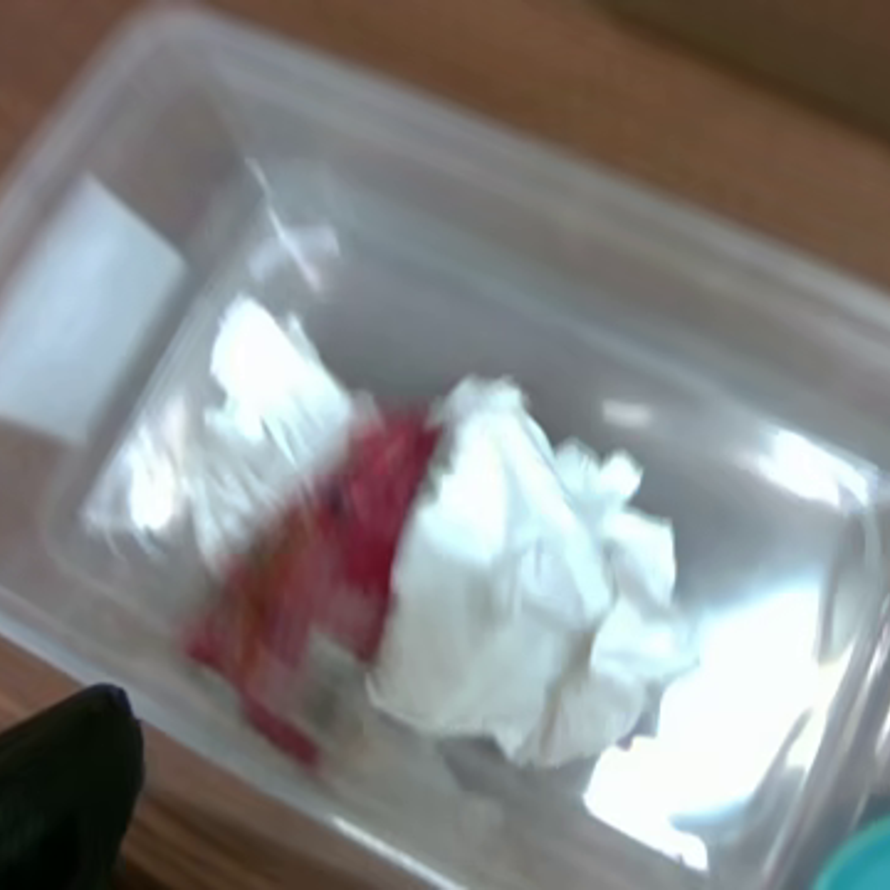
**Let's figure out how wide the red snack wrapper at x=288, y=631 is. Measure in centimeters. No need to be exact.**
approximately 5 cm

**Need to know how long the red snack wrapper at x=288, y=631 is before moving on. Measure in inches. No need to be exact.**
approximately 5 in

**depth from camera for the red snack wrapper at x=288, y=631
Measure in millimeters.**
approximately 288 mm

